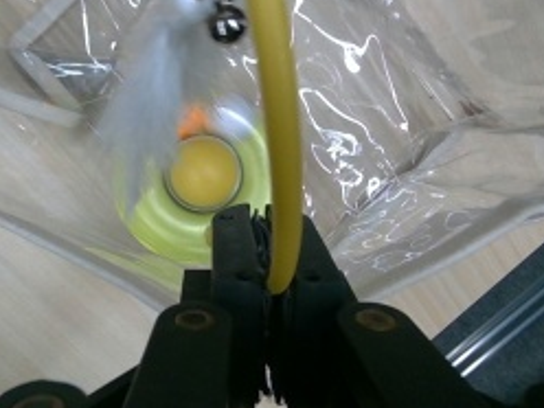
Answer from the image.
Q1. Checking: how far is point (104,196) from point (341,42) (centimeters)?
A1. 19 centimeters

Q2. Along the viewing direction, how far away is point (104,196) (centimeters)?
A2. 30 centimeters

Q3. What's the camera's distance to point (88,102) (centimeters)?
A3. 29 centimeters

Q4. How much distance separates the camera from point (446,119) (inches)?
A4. 14 inches

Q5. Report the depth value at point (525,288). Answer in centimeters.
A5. 122 centimeters

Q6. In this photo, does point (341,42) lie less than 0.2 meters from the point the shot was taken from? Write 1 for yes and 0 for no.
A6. 0

